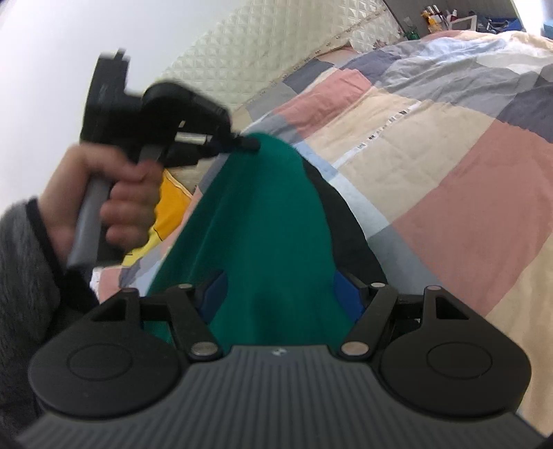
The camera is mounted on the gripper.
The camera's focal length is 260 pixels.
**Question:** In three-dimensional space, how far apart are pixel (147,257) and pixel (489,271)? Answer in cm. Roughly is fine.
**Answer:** Around 97 cm, point to point.

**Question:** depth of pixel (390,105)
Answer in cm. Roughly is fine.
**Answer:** 49 cm from the camera.

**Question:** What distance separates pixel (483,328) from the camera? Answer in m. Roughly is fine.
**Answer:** Roughly 0.05 m from the viewpoint.

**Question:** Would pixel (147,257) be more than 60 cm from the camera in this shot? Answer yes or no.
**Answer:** Yes.

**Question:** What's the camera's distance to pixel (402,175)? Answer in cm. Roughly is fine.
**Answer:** Looks like 33 cm.

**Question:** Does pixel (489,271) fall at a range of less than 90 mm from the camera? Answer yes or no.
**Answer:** No.

